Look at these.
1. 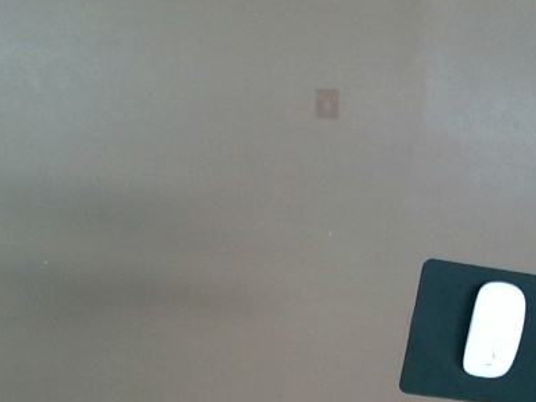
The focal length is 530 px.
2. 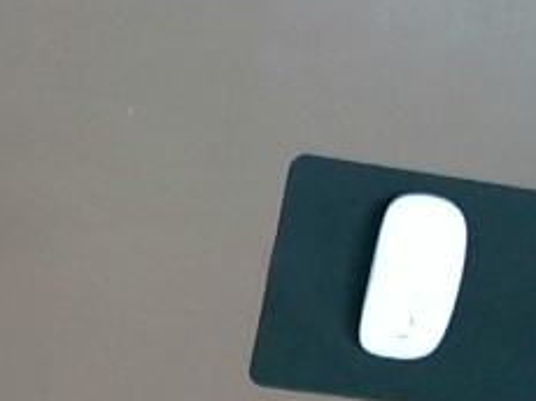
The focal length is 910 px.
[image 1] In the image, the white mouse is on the right.
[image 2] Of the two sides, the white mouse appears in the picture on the right.
